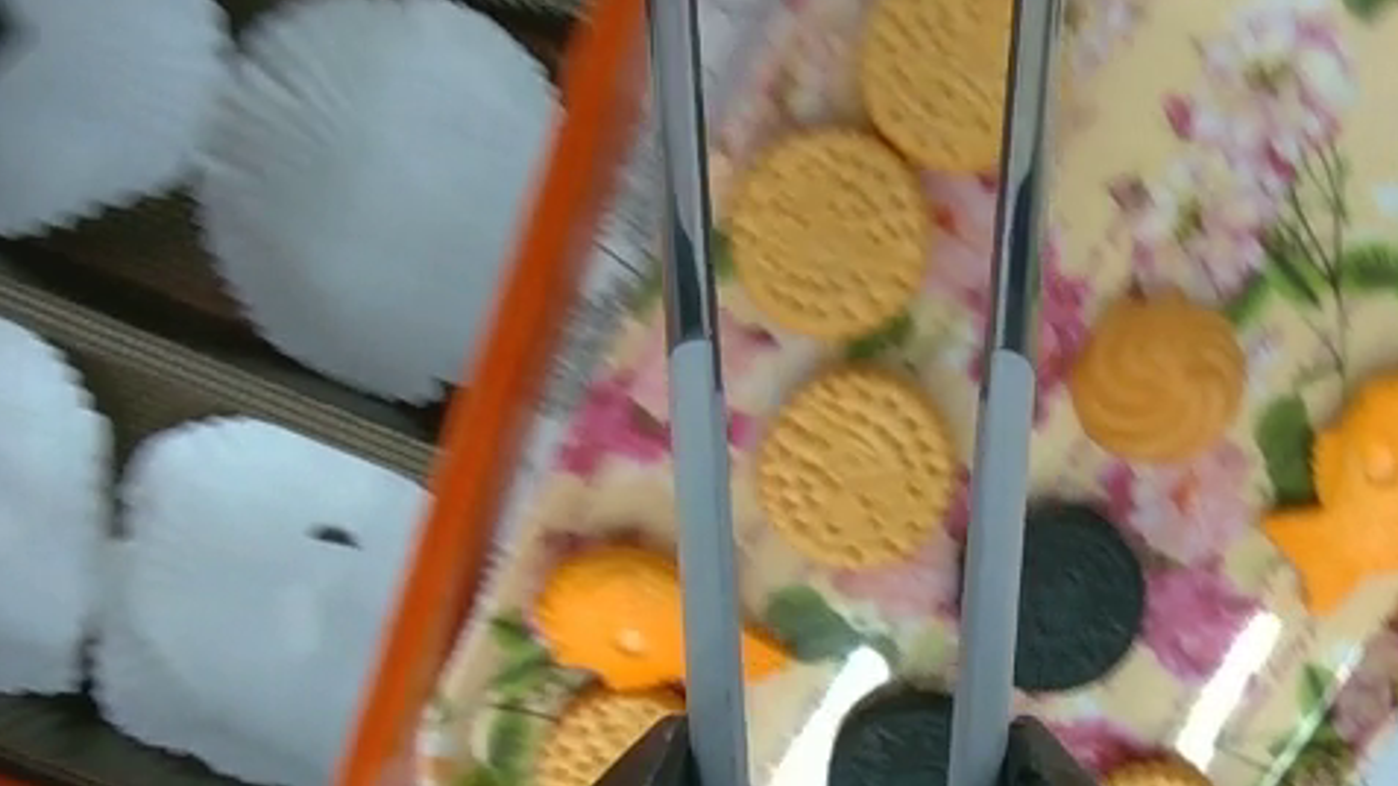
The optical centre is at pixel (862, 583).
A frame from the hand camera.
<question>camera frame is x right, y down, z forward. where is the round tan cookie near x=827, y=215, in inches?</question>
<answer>(-0.3, -3.4, 11.6)</answer>
